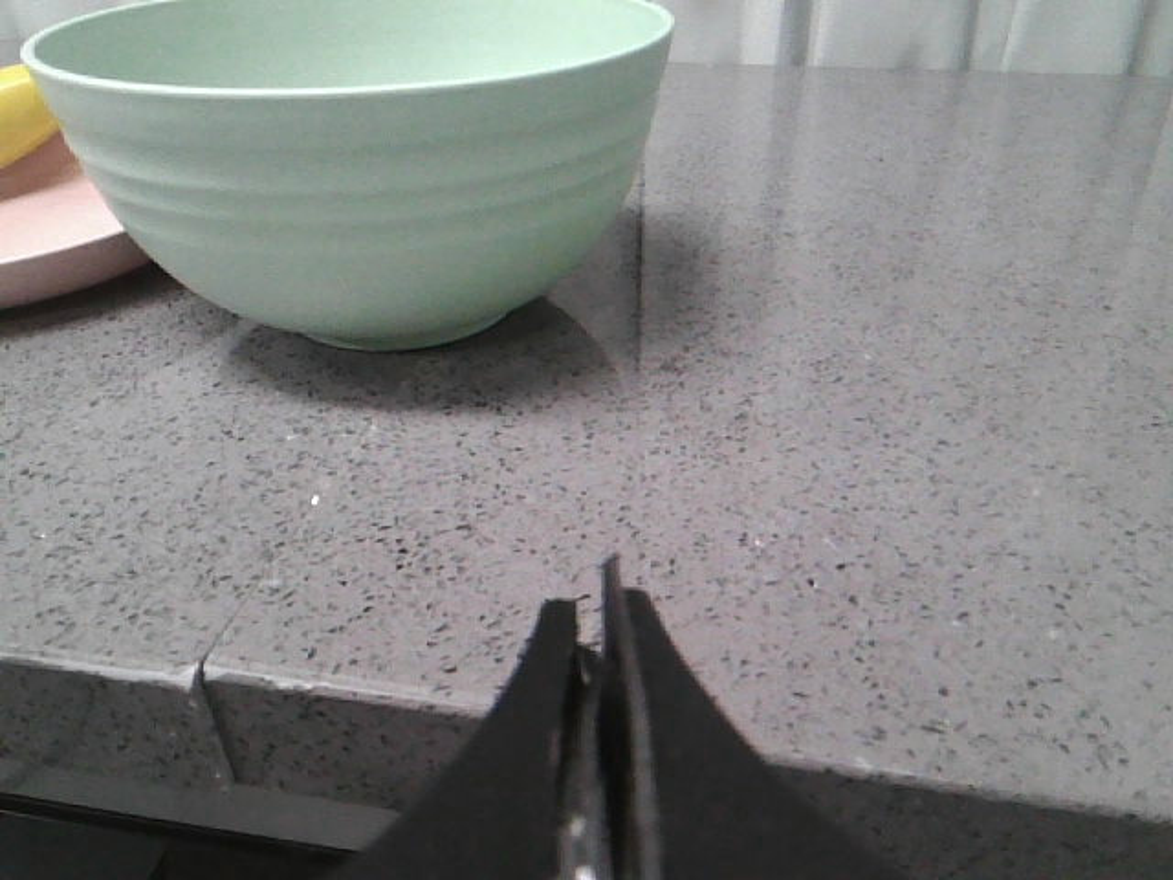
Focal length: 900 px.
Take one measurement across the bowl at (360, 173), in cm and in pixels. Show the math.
Real span ≈ 15.3 cm
Edges: (88, 175), (633, 175)
Apparent span = 633 - 88 = 545 px
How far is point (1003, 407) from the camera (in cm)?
27.3
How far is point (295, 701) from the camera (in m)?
0.187
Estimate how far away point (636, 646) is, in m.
0.096
